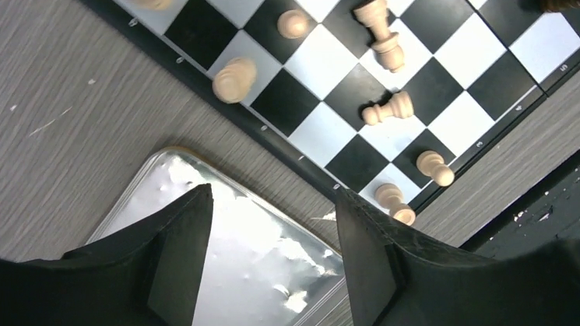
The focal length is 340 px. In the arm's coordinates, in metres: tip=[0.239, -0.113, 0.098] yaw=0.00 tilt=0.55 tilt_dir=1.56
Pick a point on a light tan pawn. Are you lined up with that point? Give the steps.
Light tan pawn: at (389, 198)
Where the gripper would land: (271, 145)
Offset right in the picture: about 0.076 m
Offset up in the picture: about -0.032 m
Picture right, in the arm's axes = (cos(yaw), sin(yaw)) = (cos(0.00), sin(0.00)) = (1.000, 0.000)
Picture up, in the arm's axes = (-sin(yaw), cos(yaw)) = (0.000, 1.000)
Move = offset right * picture right + offset up * picture up = 0.076 * (1.000, 0.000) + (-0.032) * (0.000, 1.000) = (0.076, -0.032) m
Target = tip + move = (0.239, -0.113) + (0.076, -0.032) = (0.315, -0.145) m
Distance to move = sqrt(0.076^2 + (-0.032)^2) = 0.082 m
Lined up (within 0.02 m)? 0.082 >= 0.02, so no
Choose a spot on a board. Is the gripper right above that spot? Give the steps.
Board: at (493, 53)
Where the gripper would land: (271, 145)
Offset right in the picture: about 0.132 m
Offset up in the picture: about 0.058 m
Picture right, in the arm's axes = (cos(yaw), sin(yaw)) = (cos(0.00), sin(0.00)) = (1.000, 0.000)
Picture up, in the arm's axes = (-sin(yaw), cos(yaw)) = (0.000, 1.000)
Move = offset right * picture right + offset up * picture up = 0.132 * (1.000, 0.000) + 0.058 * (0.000, 1.000) = (0.132, 0.058) m
Target = tip + move = (0.239, -0.113) + (0.132, 0.058) = (0.371, -0.055) m
Distance to move = sqrt(0.132^2 + 0.058^2) = 0.144 m
Lined up (within 0.02 m)? 0.144 >= 0.02, so no
